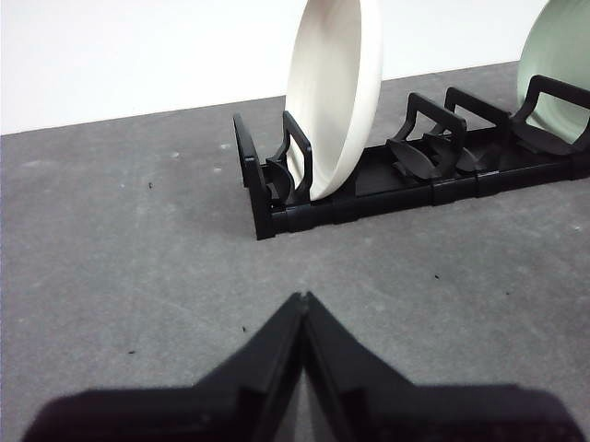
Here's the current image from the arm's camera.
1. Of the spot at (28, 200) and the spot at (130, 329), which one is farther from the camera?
The spot at (28, 200).
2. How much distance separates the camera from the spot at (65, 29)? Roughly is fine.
598 millimeters.
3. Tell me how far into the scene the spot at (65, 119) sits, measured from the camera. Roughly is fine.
659 millimeters.
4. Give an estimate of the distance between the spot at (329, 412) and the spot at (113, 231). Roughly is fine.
362 millimeters.
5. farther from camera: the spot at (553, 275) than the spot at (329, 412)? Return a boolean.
True
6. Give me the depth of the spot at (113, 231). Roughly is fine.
394 millimeters.
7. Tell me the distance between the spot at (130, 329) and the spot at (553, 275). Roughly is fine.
303 millimeters.
